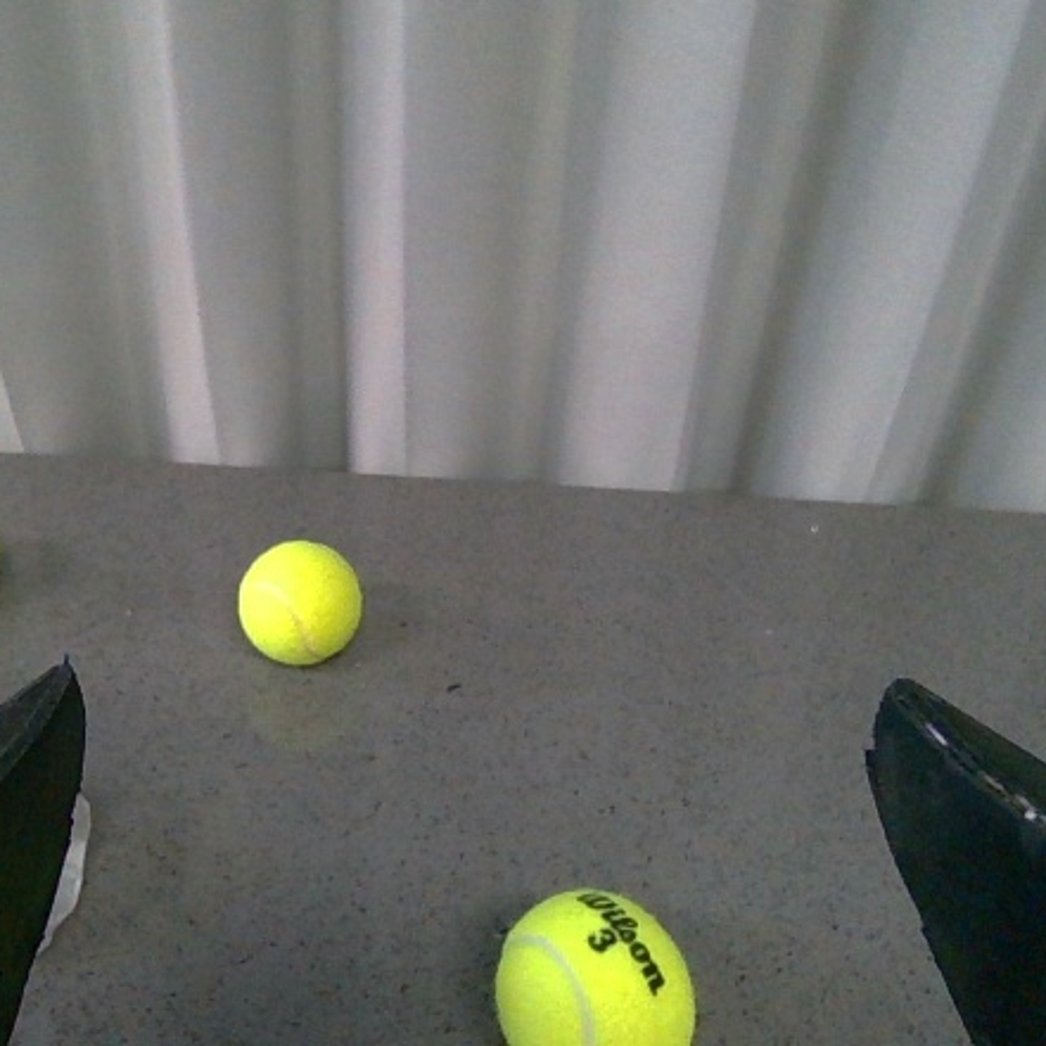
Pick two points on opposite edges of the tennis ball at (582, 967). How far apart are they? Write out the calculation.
Physical size: about 6.3 cm
Endpoints: (499, 967), (684, 967)
Size in pixels = 684 - 499 = 185 px
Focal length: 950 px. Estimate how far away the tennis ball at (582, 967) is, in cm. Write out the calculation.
Distance from the camera = focal length * physical size / size in pixels = 950 * 6.3 / 185 = 32.4 cm
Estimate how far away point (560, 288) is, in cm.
66.7
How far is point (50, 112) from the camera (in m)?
0.622
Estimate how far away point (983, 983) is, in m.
0.083
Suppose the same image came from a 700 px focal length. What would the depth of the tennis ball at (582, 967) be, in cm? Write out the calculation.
Distance from the camera = focal length * physical size / size in pixels = 700 * 6.3 / 185 = 23.8 cm
